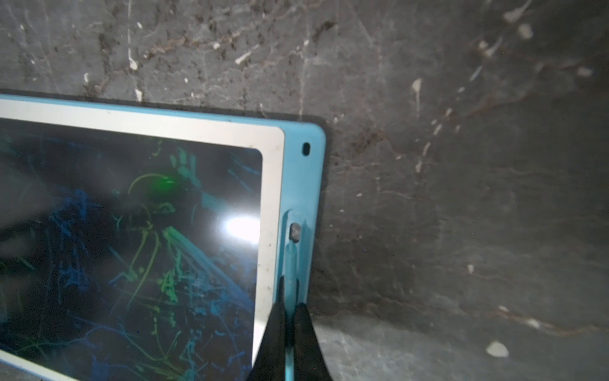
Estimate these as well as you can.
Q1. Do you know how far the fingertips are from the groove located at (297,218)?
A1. 40 millimetres.

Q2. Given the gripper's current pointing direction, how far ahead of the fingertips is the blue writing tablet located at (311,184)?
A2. 16 millimetres.

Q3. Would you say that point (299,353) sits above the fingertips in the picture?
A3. No.

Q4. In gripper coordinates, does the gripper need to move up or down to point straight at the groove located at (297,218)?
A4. Up.

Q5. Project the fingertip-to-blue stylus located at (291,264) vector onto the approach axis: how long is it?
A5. 6 millimetres.

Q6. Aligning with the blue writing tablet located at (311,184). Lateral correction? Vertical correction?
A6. 6 millimetres to the right and 51 millimetres up.

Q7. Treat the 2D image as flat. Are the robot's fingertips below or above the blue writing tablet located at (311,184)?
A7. Below.

